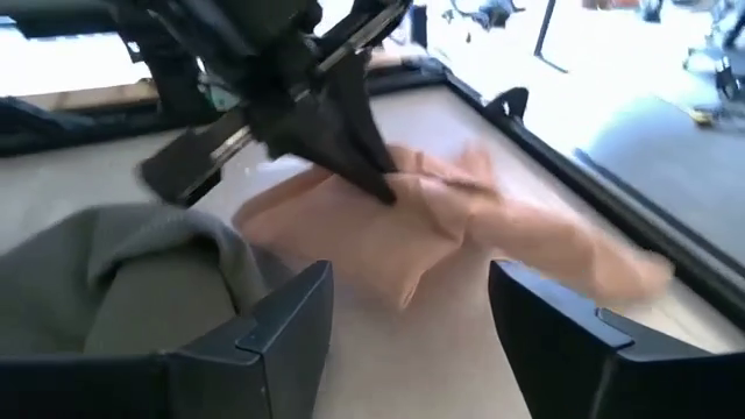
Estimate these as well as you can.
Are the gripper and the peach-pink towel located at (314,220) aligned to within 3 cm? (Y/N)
N
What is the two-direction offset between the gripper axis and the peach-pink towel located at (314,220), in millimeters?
49 mm to the left; 30 mm down
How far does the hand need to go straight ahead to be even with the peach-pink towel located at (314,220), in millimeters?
116 mm
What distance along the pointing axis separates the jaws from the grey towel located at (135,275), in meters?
0.083 m
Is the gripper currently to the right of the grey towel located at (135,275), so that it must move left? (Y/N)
Y
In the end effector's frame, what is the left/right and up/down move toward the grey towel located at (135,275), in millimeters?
142 mm to the left; 48 mm down
